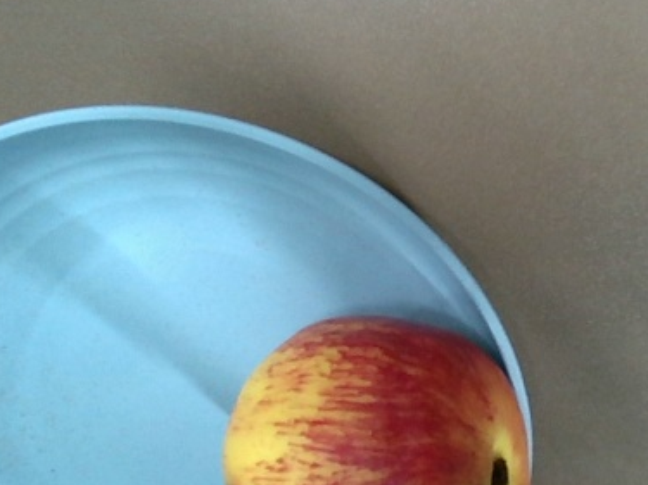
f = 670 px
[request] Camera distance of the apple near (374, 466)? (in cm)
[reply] The depth is 12.9 centimeters.
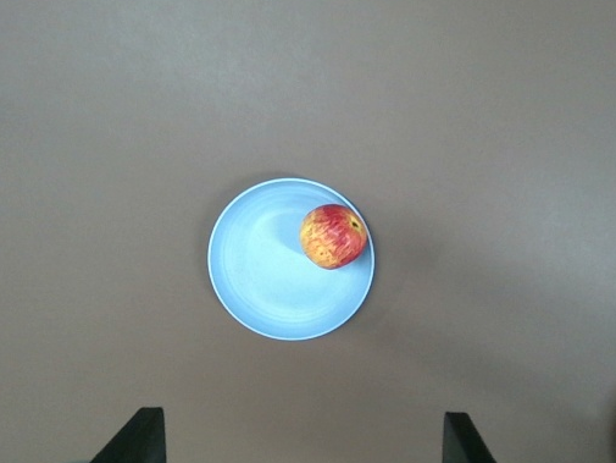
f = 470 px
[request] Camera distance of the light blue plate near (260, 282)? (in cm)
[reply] The depth is 59.4 centimeters.
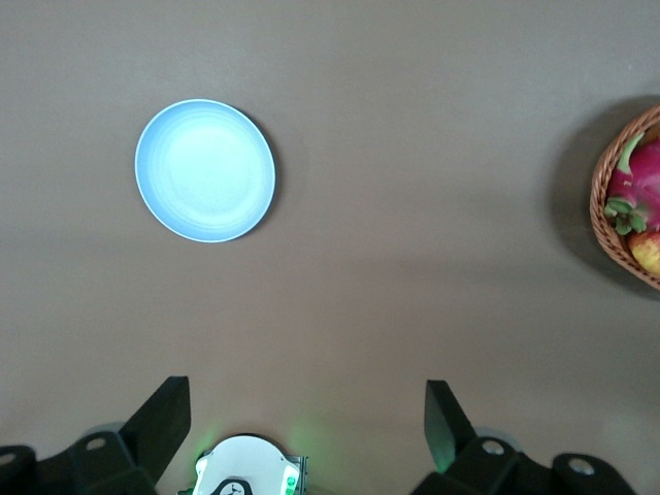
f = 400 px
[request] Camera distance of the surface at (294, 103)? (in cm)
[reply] The depth is 55.3 centimeters.
